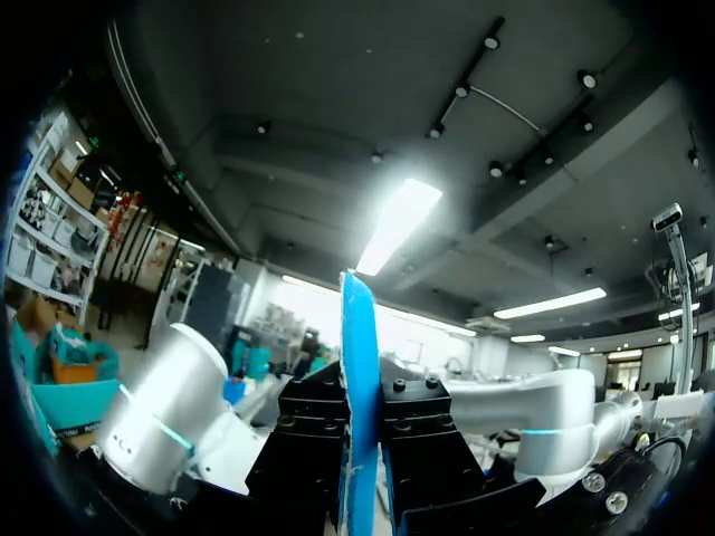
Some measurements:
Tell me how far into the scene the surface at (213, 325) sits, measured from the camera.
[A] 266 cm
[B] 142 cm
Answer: [B] 142 cm
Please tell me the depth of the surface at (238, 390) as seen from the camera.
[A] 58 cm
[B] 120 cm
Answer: [B] 120 cm
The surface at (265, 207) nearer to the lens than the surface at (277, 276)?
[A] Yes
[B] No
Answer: [A] Yes
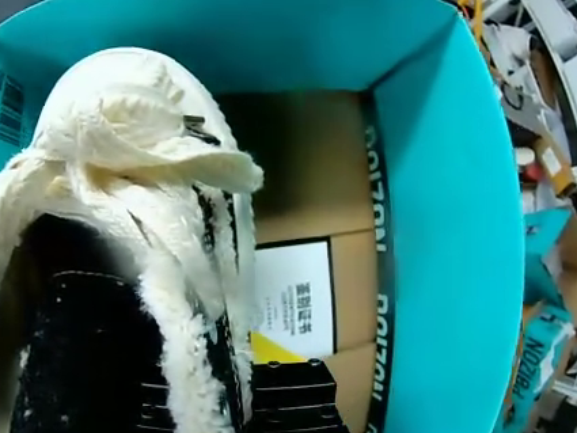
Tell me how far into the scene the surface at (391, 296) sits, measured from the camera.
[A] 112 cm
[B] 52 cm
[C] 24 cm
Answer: [C] 24 cm
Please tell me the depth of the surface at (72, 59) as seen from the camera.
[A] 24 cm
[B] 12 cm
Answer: [B] 12 cm
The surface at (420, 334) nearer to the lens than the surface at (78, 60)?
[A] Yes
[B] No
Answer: [B] No
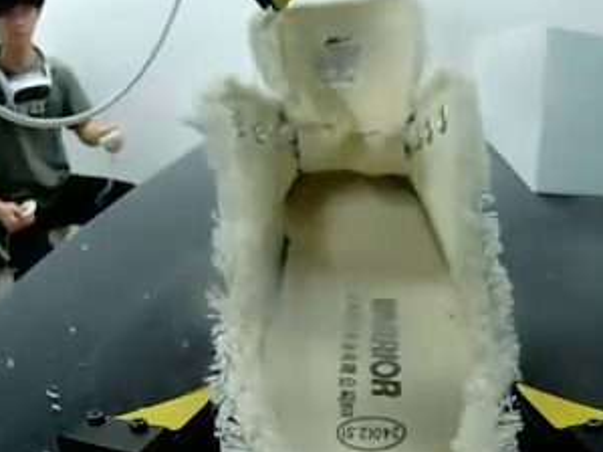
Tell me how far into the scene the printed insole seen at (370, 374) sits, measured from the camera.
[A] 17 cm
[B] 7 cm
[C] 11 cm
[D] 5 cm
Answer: [C] 11 cm
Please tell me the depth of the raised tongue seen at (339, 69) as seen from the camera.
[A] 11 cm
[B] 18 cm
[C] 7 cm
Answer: [B] 18 cm
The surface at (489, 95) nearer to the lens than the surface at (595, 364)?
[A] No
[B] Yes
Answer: [A] No
